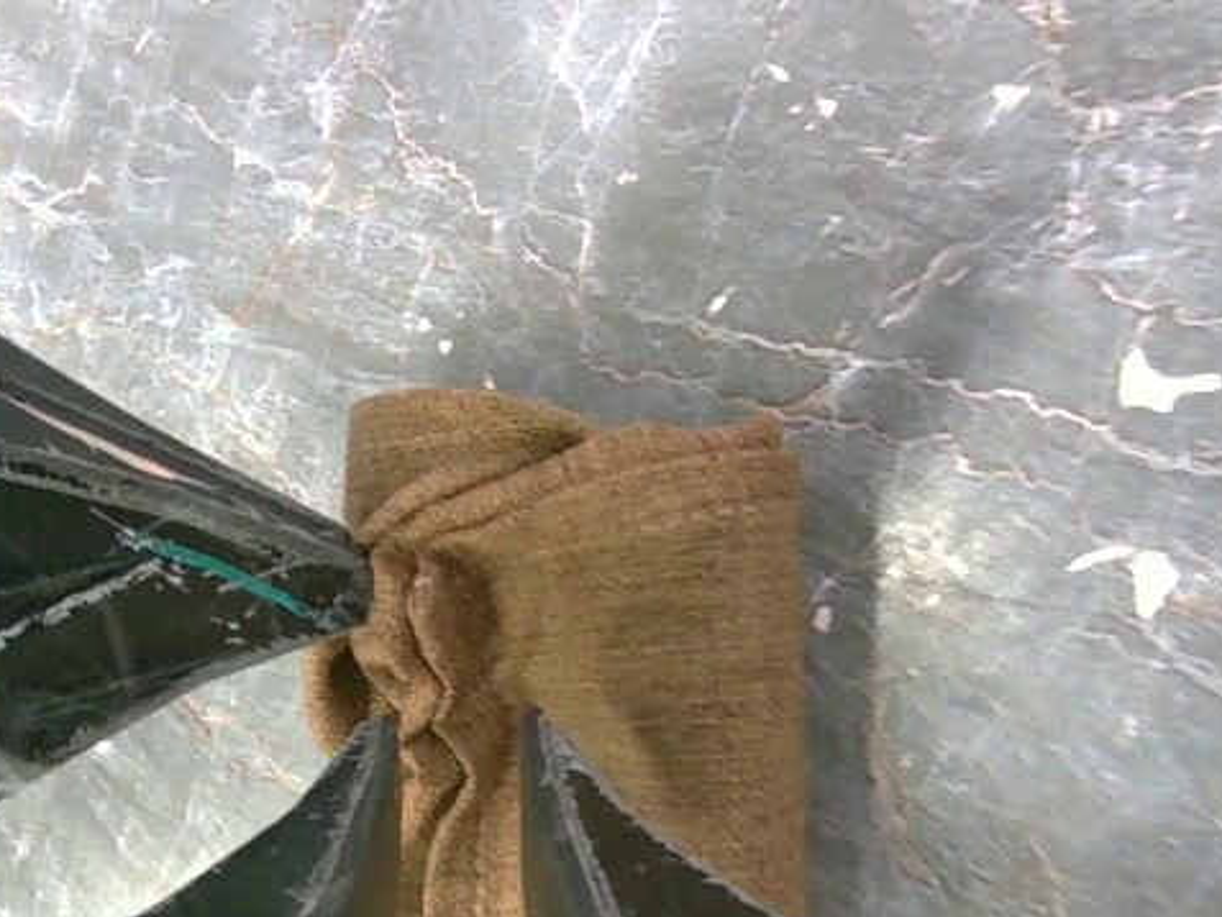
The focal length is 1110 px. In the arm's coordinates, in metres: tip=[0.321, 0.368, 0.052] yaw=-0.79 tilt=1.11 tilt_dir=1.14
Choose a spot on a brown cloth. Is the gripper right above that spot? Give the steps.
Brown cloth: at (585, 551)
Where the gripper would land: (612, 741)
Error right in the picture: about 0.010 m, after correcting for the viewing angle (in raw pixels, the point is left of the landing spot)
Error up in the picture: about 0.028 m
Picture right, in the arm's axes = (cos(yaw), sin(yaw)) = (cos(-0.79), sin(-0.79)) = (0.704, -0.710)
Picture up, in the arm's axes = (-sin(yaw), cos(yaw)) = (0.710, 0.704)
Move = error right * picture right + error up * picture up = 0.010 * (0.704, -0.710) + 0.028 * (0.710, 0.704) = (0.027, 0.013) m
New position = tip + move = (0.321, 0.368) + (0.027, 0.013) = (0.348, 0.381) m
Distance to move = sqrt(0.027^2 + 0.013^2) = 0.030 m
Lined up (within 0.02 m)? 0.030 >= 0.02, so no
